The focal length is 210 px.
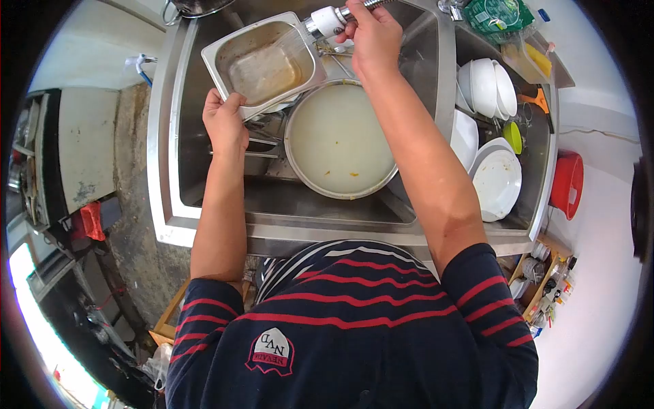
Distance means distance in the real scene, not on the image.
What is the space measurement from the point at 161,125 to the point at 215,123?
158mm

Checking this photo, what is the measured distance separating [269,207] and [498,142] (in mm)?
736

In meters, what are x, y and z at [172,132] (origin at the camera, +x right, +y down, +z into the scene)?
(-0.305, -0.149, 0.305)

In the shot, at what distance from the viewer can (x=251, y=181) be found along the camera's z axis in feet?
2.094

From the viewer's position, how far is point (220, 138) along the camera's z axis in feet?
0.886

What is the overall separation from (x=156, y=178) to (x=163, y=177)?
0.018 meters

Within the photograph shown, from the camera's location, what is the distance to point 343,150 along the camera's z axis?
455mm

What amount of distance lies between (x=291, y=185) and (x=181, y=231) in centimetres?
37.5

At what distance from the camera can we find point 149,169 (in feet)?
1.008

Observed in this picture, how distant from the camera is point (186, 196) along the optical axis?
0.357 meters

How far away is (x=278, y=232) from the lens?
0.840 metres

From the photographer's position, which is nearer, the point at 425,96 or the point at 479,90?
the point at 479,90

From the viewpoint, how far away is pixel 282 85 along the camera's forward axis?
36.8 centimetres

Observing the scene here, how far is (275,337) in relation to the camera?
0.177 meters

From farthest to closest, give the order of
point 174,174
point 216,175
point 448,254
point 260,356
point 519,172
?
point 519,172, point 174,174, point 216,175, point 448,254, point 260,356

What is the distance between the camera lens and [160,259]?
4.626 ft

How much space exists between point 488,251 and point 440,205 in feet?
0.316

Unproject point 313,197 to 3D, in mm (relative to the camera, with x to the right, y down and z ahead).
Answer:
(-47, -36, 666)

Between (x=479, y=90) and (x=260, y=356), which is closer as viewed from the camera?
(x=260, y=356)

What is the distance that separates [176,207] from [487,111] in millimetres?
780

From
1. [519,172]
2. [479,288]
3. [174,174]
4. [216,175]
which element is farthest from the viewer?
[519,172]

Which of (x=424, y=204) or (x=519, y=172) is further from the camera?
(x=519, y=172)

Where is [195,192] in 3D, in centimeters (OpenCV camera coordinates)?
(-27.1, -3.4, 36.7)
